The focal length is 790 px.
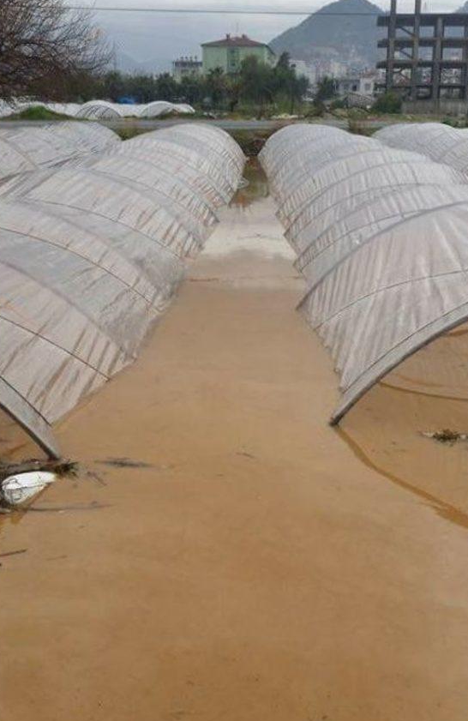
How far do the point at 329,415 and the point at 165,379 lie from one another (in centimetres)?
205

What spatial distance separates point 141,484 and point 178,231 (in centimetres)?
918

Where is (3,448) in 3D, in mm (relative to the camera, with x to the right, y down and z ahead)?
(-2106, 806, 7229)

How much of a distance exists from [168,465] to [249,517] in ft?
3.68

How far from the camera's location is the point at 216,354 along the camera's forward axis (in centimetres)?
993

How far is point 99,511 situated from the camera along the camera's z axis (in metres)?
6.14

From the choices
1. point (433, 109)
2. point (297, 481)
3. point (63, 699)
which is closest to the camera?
point (63, 699)

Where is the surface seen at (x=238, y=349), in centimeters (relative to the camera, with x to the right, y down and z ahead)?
(6, -14, 1007)

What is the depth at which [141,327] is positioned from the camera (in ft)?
34.3

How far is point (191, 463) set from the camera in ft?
22.8

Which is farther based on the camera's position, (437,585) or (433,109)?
(433,109)

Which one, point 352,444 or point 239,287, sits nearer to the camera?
point 352,444

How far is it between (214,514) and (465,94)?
68.0 metres

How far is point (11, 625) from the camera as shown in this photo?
487cm

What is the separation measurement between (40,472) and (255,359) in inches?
144

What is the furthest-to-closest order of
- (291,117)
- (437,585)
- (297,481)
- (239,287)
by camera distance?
(291,117) > (239,287) > (297,481) > (437,585)

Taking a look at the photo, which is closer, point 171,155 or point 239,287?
point 239,287

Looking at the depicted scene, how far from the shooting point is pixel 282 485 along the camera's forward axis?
657cm

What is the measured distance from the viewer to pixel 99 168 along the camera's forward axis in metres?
16.3

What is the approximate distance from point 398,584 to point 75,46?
540 inches

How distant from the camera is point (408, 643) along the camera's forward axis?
4.79 m

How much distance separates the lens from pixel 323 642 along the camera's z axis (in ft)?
15.7

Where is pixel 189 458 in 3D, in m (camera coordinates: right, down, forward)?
(-0.40, 0.88, 7.07)
